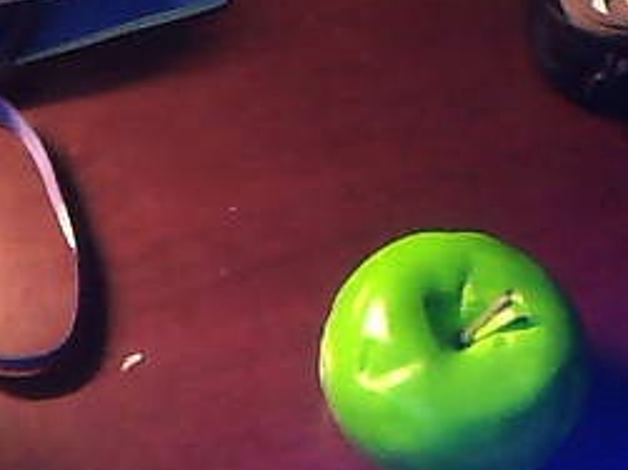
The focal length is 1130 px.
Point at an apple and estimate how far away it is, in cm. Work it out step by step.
Location: (454, 373)
Edge pixels: (350, 275), (556, 446)
Apparent size = √((556 − 350)² + (446 − 275)²) = 268 px
Actual size ≈ 7.8 cm
Depth = focal length × actual size / apparent size = 1130 × 7.8 / 268 = 32.9 cm
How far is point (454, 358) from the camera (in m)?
0.33
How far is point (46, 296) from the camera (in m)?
0.42
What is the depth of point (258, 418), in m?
0.40
